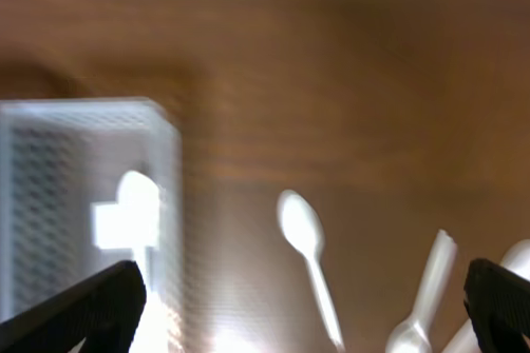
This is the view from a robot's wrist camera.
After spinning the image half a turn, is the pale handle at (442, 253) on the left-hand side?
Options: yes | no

yes

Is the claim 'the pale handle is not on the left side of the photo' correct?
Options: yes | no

yes

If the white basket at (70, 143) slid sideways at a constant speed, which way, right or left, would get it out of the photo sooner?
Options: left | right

left

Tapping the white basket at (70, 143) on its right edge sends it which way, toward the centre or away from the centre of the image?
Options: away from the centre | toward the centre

away from the centre

